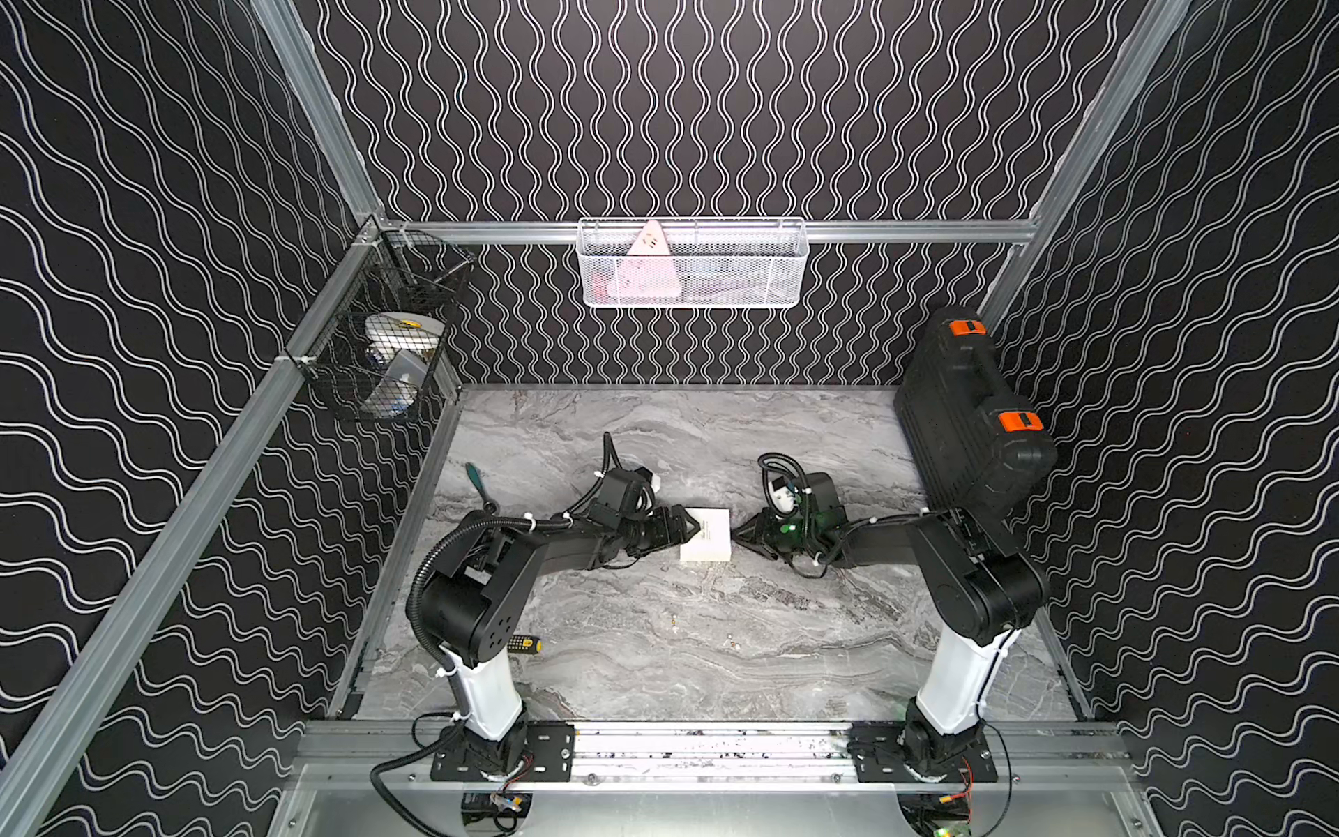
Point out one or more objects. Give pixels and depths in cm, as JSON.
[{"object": "black plastic tool case", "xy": [952, 400], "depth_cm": 92.7}, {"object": "black wire mesh basket", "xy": [380, 349], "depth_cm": 84.0}, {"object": "pink triangular card", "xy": [650, 269], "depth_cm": 87.9}]
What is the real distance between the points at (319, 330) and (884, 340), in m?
1.07
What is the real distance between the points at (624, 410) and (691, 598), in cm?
46.4
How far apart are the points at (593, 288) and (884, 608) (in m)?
0.75
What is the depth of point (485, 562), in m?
0.55
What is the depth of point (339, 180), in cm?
86.3
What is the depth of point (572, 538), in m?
0.64
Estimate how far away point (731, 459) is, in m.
1.09
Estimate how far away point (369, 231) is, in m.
0.91
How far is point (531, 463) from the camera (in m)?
1.10
